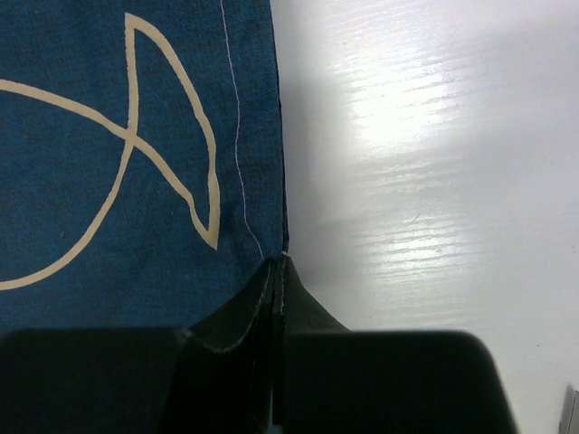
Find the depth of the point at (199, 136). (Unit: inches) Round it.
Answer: 6
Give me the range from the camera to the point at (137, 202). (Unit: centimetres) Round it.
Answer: 17
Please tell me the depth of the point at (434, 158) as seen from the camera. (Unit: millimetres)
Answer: 160
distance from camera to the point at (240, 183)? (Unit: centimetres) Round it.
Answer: 17
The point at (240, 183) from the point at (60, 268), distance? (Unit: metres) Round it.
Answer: 0.11
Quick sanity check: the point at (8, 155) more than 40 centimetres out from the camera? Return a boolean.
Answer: false
